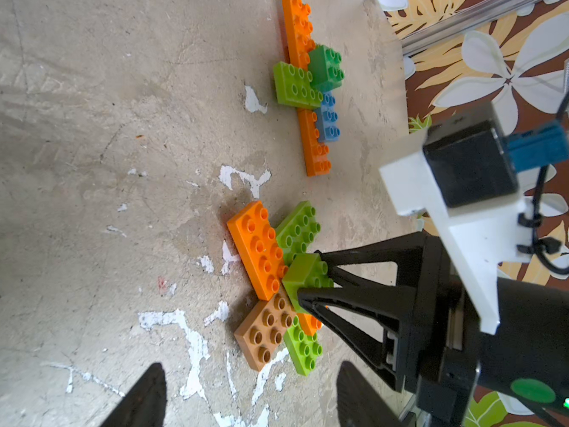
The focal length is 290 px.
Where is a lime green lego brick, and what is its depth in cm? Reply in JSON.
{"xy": [296, 94], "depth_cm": 25.4}
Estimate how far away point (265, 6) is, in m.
0.27
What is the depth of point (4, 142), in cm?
12.0
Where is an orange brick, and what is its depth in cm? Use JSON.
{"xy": [254, 234], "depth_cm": 20.4}
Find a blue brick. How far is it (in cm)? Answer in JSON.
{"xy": [327, 116], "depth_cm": 29.9}
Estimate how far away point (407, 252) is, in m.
0.19
